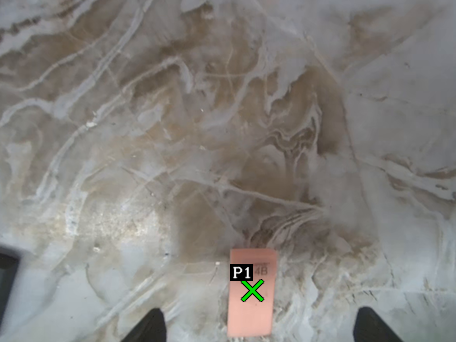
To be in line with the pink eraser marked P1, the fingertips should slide 6 mm left.
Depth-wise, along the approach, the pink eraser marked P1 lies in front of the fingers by 37 mm.
